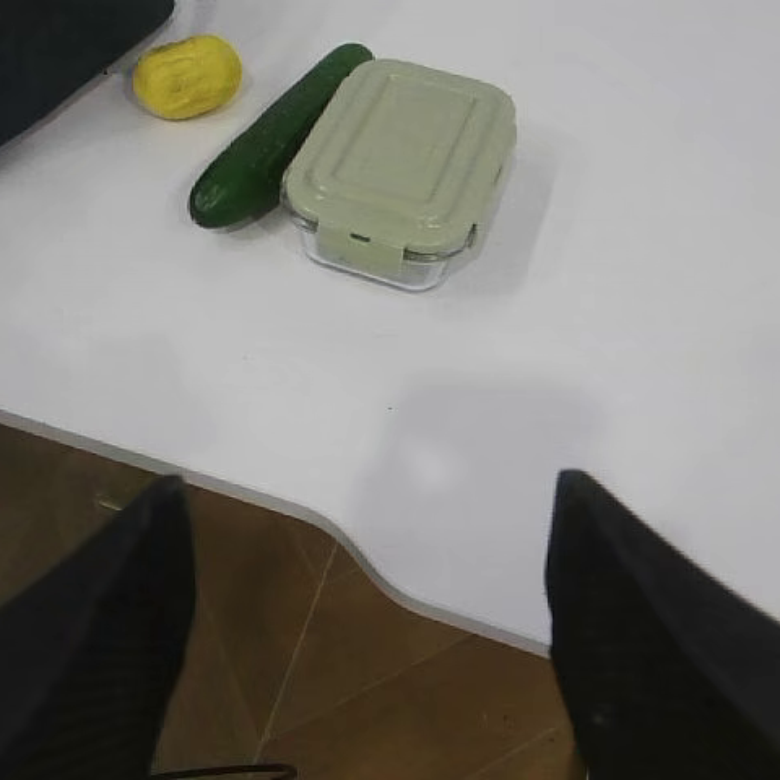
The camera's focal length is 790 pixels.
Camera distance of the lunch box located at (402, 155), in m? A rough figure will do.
0.42 meters
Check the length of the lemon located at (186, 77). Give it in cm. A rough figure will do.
7 centimeters
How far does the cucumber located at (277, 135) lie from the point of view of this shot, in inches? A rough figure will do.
18 inches
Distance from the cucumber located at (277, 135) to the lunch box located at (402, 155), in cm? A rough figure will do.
8 centimeters
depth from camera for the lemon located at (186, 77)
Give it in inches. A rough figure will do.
19 inches
